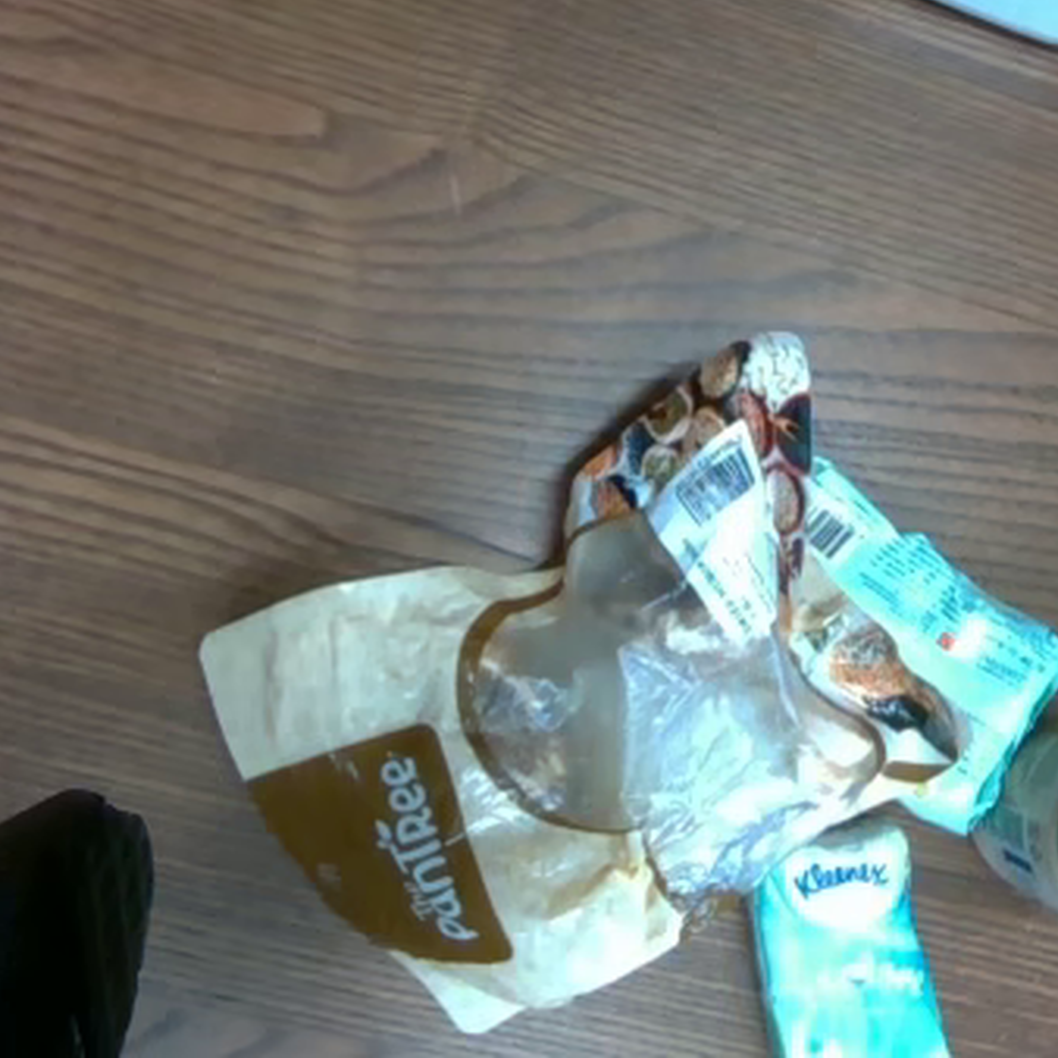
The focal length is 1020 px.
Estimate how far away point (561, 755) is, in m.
0.278
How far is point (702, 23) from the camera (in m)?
0.355
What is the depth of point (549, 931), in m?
0.274
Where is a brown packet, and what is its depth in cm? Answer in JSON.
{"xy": [543, 749], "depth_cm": 27.8}
